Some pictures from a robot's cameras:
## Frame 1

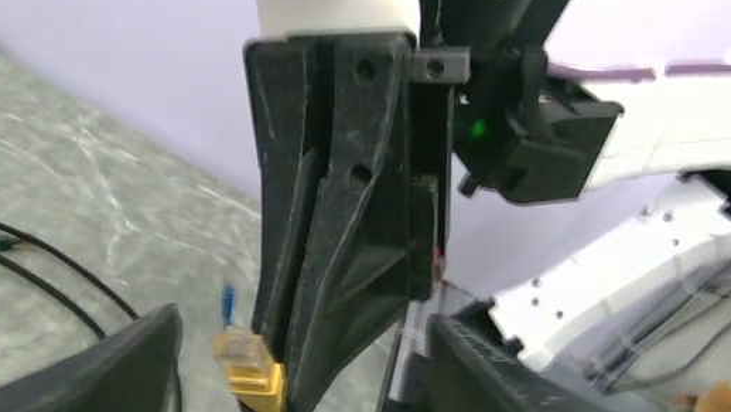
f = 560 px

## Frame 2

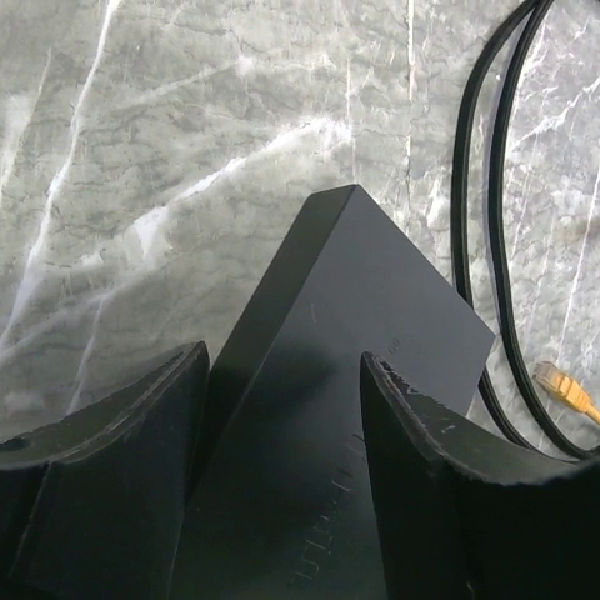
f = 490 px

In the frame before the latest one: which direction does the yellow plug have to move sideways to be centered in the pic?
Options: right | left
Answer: right
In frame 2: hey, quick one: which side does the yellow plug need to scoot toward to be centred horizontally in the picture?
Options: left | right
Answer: left
